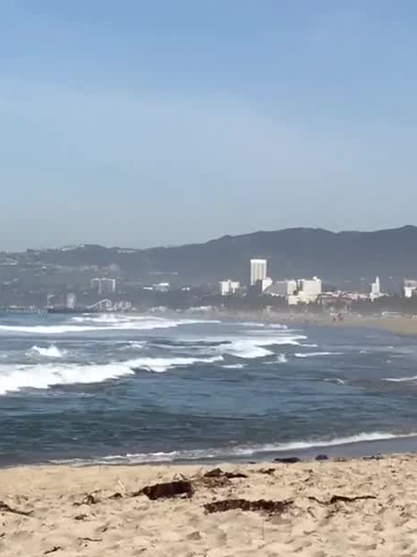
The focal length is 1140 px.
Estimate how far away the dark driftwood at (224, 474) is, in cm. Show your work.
Edges: (204, 473), (247, 475)
Actual span ≈ 36.8 cm
Span in pixels = √((247 - 204)² + (475 - 473)²) = 43 px
Depth = focal length · actual span / span in pixels = 1140 · 36.8 / 43 = 975.6 cm
